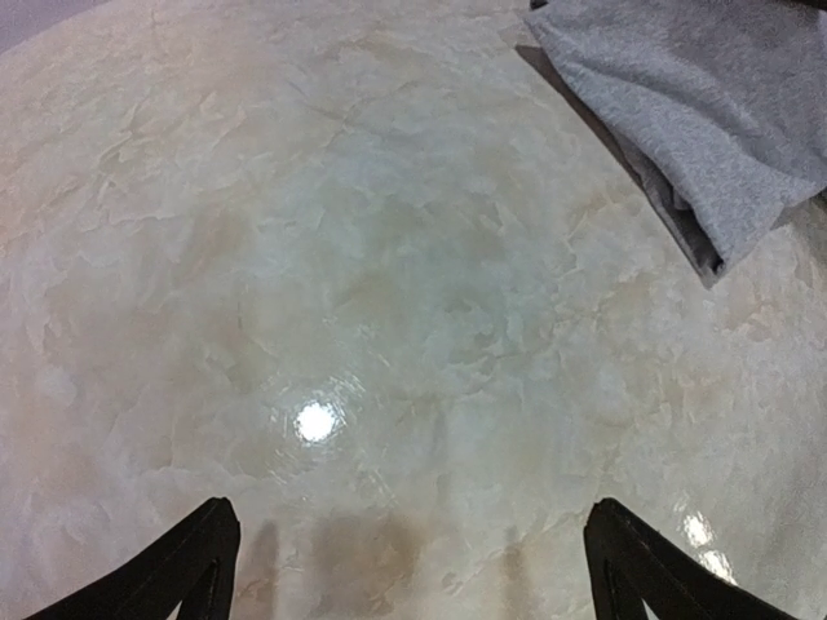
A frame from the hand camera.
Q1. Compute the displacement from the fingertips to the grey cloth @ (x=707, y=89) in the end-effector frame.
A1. 0.201 m right, 0.123 m up, 0.207 m forward.

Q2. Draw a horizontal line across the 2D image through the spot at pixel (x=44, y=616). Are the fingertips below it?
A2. No.

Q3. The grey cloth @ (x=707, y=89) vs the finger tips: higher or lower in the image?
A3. Higher.

